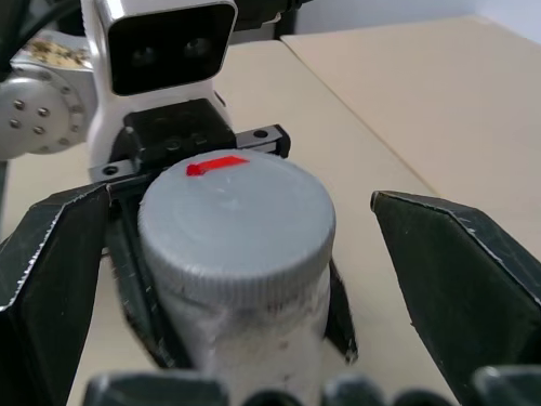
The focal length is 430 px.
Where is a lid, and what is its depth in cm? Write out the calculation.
Location: (238, 223)
Edge pixels: (140, 228), (334, 228)
Apparent size = 334 - 140 = 194 px
Real size ≈ 4.4 cm
Distance = focal length * real size / apparent size = 430 * 4.4 / 194 = 9.8 cm
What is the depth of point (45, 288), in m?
0.064
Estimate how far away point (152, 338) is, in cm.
11.1
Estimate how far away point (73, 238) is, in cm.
7.6
